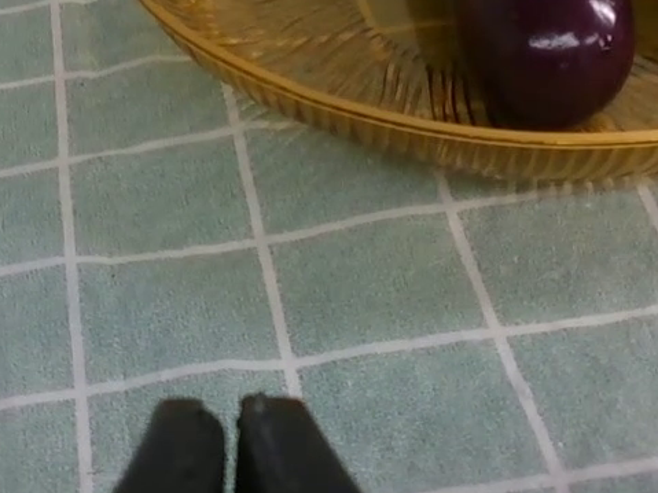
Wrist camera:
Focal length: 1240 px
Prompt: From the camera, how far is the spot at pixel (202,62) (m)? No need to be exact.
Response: 0.31 m.

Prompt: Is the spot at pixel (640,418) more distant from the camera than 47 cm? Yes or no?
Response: No.

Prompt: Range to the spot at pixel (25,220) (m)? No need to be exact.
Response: 0.31 m.

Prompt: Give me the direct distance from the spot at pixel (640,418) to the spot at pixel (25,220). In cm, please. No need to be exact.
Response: 15 cm.

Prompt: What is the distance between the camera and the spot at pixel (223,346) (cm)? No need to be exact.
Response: 28 cm.

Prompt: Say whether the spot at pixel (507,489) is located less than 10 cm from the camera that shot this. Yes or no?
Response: No.

